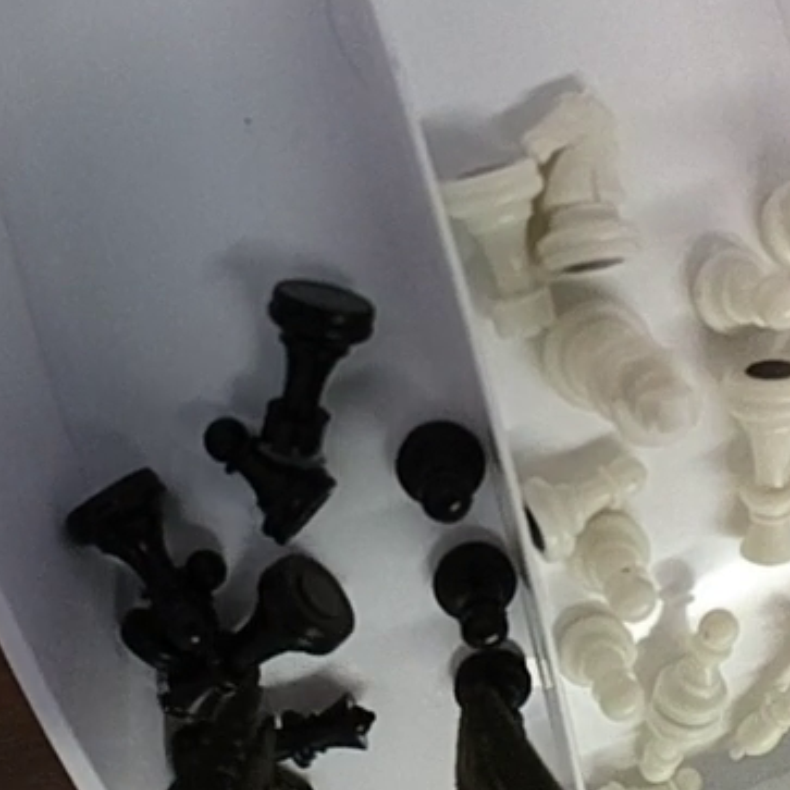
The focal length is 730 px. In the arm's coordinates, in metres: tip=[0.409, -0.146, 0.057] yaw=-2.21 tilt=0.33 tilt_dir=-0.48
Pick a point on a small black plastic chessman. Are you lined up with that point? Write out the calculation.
Small black plastic chessman: pixel (477, 579)
Going straight down, the gripper lands at: (379, 595)
Offset right in the picture ≈ 0.019 m
Offset up in the picture ≈ 0.005 m
Picture right, in the arm's axes = (cos(yaw), sin(yaw)) = (cos(-2.21), sin(-2.21)) = (-0.597, -0.803)
Picture up, in the arm's axes = (-sin(yaw), cos(yaw)) = (0.803, -0.597)
Move = offset right × picture right + offset up × picture up = 0.019 × (-0.597, -0.803) + 0.005 × (0.803, -0.597) = (-0.007, -0.018) m
New position = tip + move = (0.409, -0.146) + (-0.007, -0.018) = (0.402, -0.164) m
Distance to move = √((-0.007)² + (-0.018)²) = 0.019 m
Lined up (within 0.02 m)? 0.019 < 0.02, so yes
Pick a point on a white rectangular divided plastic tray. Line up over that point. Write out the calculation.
White rectangular divided plastic tray: pixel (173, 53)
Going straight down, the gripper lands at: (379, 595)
Offset right in the picture ≈ -0.037 m
Offset up in the picture ≈ 0.102 m
Picture right, in the arm's axes = (cos(yaw), sin(yaw)) = (cos(-2.21), sin(-2.21)) = (-0.597, -0.803)
Picture up, in the arm's axes = (-sin(yaw), cos(yaw)) = (0.803, -0.597)
Move = offset right × picture right + offset up × picture up = -0.037 × (-0.597, -0.803) + 0.102 × (0.803, -0.597) = (0.104, -0.031) m
New position = tip + move = (0.409, -0.146) + (0.104, -0.031) = (0.513, -0.177) m
Distance to move = √(0.104² + (-0.031)²) = 0.109 m
Lined up to begin with (within 0.02 m)? 0.109 ≥ 0.02, so no
